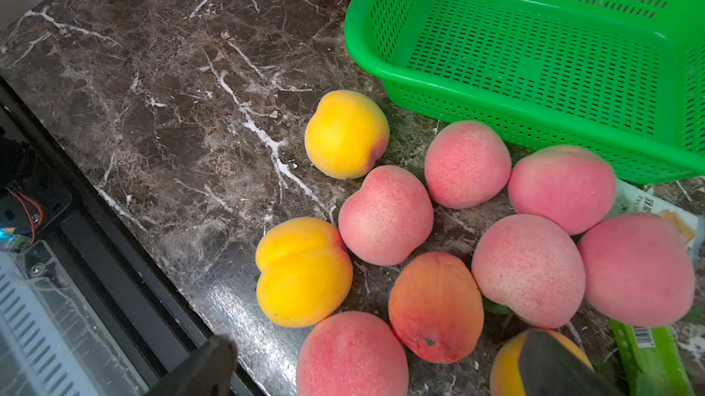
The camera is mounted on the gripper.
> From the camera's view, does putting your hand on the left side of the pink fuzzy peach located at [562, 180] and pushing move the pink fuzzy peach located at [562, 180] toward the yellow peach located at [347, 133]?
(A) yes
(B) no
B
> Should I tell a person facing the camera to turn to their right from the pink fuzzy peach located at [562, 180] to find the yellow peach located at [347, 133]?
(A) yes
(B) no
A
